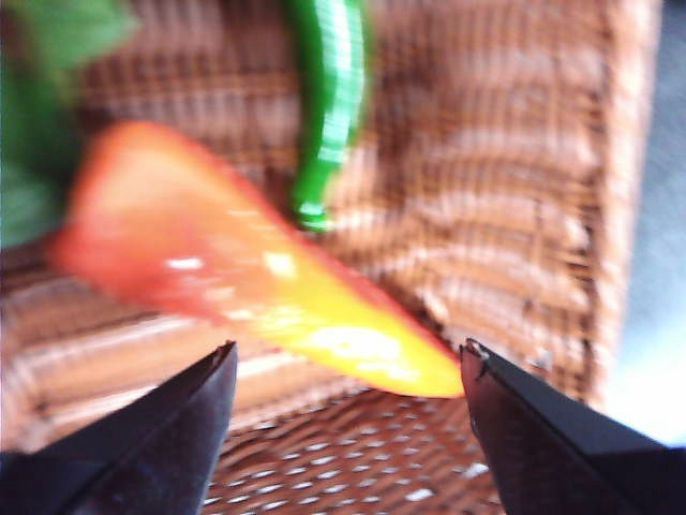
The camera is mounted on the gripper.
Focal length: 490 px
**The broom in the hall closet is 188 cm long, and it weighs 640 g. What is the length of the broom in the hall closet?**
188 cm

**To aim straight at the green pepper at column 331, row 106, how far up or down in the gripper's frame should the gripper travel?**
up 6.4 cm

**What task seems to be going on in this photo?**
The gripper seems to be picking up or putting down the red-orange, pepper-like item.

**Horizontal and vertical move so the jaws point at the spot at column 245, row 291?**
left 2.6 cm, then up 2.1 cm

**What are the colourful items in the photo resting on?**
Brown woven wicker

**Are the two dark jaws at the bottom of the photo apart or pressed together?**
The two jaws are apart, with a gap between them.

